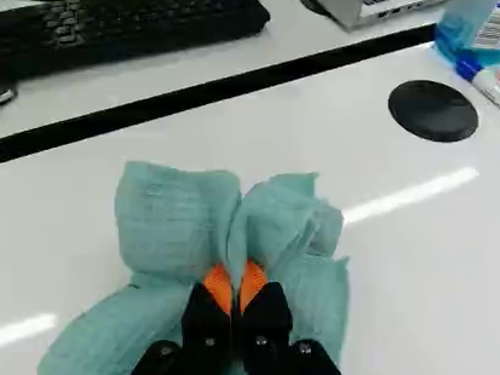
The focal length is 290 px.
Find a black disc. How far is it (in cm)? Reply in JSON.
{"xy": [434, 111], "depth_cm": 29.6}
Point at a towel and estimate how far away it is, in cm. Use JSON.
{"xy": [88, 357], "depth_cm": 16.6}
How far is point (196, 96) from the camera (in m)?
0.31
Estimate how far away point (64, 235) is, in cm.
23.5
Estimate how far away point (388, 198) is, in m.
0.25
